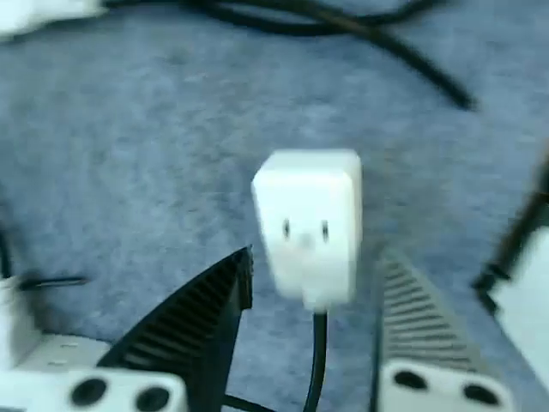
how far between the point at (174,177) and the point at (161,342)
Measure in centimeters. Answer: 8 centimeters
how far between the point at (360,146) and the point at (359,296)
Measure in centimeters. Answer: 7 centimeters
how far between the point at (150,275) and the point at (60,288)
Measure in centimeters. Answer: 5 centimeters
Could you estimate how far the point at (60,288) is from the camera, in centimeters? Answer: 18 centimeters
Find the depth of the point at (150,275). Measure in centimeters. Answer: 17 centimeters
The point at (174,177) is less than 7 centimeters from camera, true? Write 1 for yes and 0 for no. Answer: 0
